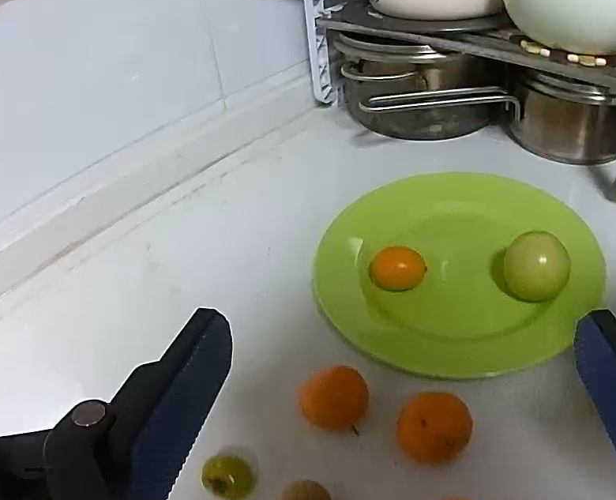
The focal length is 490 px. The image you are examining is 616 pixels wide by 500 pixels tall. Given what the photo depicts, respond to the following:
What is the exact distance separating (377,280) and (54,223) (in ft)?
1.05

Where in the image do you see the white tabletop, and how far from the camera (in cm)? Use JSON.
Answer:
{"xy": [73, 338], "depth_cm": 37.1}

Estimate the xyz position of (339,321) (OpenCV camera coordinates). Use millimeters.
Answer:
(20, 48, 323)

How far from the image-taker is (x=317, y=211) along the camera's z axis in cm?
45.0

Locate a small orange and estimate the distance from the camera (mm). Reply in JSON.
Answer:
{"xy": [399, 268], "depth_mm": 339}

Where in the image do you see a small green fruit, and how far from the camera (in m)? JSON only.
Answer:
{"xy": [229, 473], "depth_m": 0.247}

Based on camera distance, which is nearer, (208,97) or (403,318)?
(403,318)

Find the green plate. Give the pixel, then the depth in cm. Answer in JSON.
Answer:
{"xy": [460, 280], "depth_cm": 35.2}

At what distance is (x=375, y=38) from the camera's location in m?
0.47

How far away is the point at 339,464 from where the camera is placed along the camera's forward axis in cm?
26.6

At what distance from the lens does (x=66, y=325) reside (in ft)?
1.25

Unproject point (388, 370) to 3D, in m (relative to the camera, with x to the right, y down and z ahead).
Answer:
(0.050, 0.080, 0.309)

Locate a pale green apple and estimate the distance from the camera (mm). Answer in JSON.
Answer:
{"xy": [537, 265], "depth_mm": 299}

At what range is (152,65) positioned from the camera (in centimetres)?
45.9

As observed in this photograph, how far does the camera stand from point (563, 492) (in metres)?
0.22

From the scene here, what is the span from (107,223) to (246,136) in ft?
0.63

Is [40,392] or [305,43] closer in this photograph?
[40,392]

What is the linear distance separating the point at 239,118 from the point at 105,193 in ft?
0.58

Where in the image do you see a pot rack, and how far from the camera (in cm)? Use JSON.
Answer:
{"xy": [488, 43], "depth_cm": 39.6}

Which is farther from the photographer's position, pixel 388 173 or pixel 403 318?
pixel 388 173

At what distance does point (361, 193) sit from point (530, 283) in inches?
7.97

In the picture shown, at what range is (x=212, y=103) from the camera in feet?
1.74

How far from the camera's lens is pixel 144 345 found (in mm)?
357
